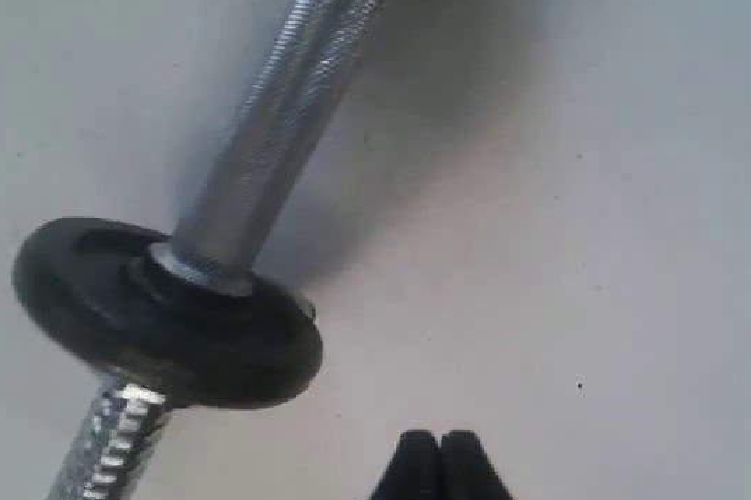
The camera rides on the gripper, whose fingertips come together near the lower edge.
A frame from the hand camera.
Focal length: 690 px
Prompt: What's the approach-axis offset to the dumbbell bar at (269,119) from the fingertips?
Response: Roughly 97 mm ahead of the tips.

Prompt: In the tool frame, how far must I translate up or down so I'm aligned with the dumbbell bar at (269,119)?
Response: Move the gripper 51 mm up.

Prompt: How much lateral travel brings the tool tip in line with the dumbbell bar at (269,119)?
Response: It's 46 mm to the left.

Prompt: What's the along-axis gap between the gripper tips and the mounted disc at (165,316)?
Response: Looks like 68 mm.

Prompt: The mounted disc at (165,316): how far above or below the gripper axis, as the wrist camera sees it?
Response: Target offset 3 mm up.

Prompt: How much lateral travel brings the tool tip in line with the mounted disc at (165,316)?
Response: Approximately 71 mm to the left.

